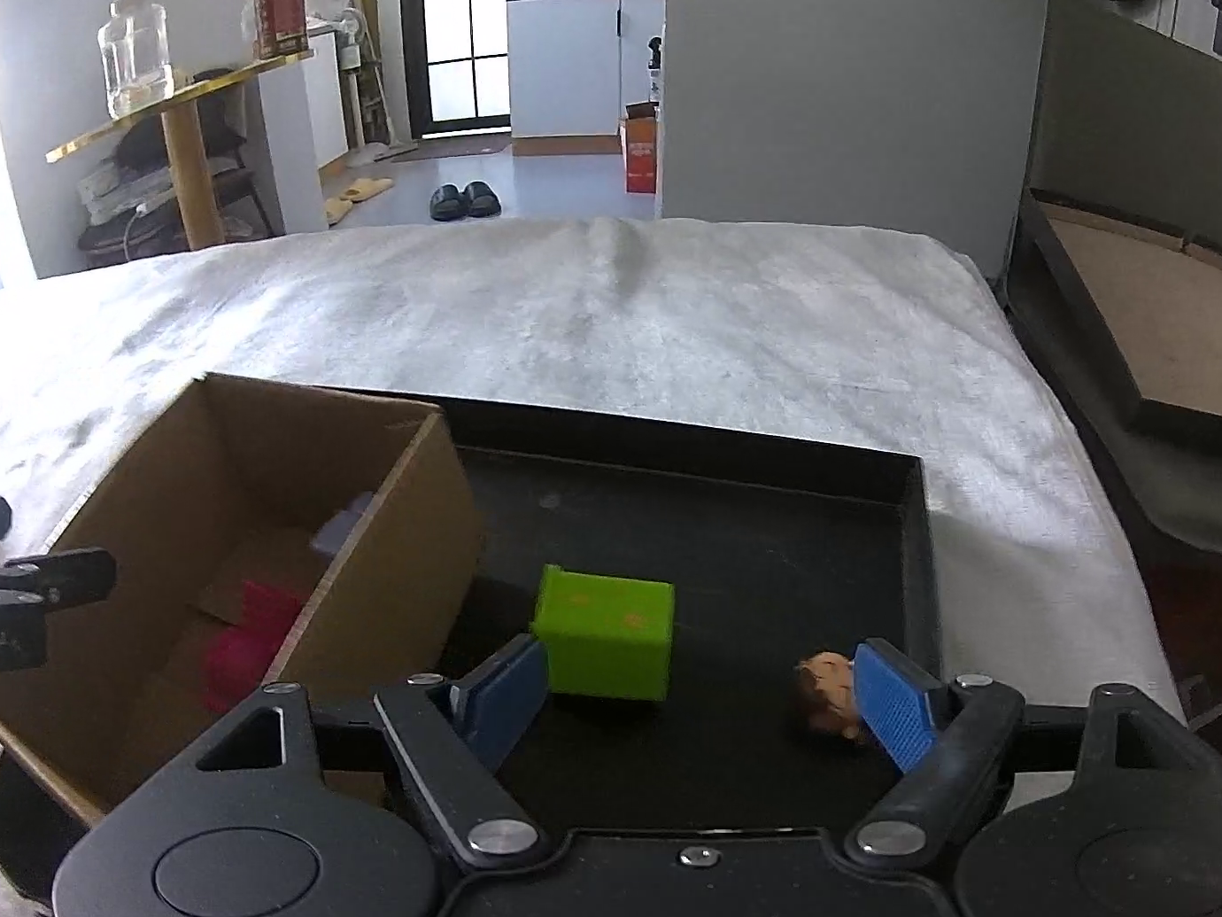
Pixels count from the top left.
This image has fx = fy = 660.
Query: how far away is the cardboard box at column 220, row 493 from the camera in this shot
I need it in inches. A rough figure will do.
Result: roughly 10 inches
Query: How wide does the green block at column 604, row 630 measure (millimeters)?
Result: roughly 46 millimeters
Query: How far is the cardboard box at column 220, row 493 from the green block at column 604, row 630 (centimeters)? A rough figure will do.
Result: roughly 20 centimeters
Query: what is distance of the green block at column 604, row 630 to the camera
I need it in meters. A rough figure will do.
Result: roughly 0.21 meters
